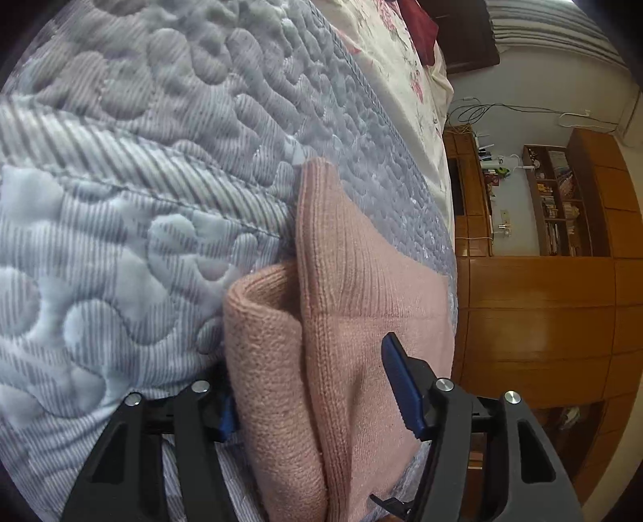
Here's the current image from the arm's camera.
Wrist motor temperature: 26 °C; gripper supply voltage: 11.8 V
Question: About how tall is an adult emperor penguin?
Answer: An adult emperor penguin is a little over one metre tall.

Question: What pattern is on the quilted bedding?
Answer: Thin stripes with quilted swirls

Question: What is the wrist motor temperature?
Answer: 26 °C

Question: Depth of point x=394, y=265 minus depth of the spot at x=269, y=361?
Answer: 13.1cm

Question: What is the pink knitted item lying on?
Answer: It is lying on a quilted bed covering.

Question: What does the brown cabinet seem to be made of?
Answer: It seems to be made of wood.

